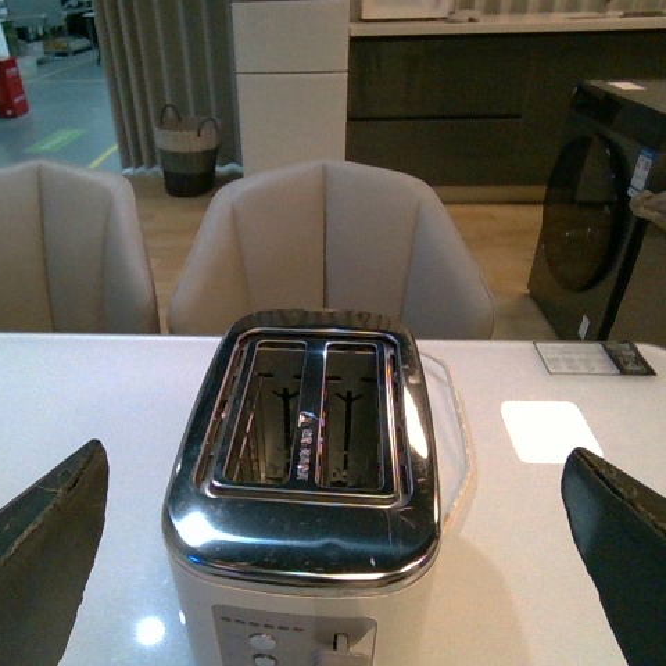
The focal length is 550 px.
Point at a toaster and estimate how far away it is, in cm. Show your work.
Position in the image: (303, 505)
Opposite edges: (168, 488), (437, 488)
Size in the image = 437 - 168 = 269 px
True size ≈ 15.1 cm
Depth = focal length * true size / size in the image = 550 * 15.1 / 269 = 30.9 cm
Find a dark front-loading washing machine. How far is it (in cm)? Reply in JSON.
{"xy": [638, 135], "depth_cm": 162.1}
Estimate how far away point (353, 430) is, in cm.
46.1
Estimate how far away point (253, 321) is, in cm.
45.4
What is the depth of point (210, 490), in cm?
30.8
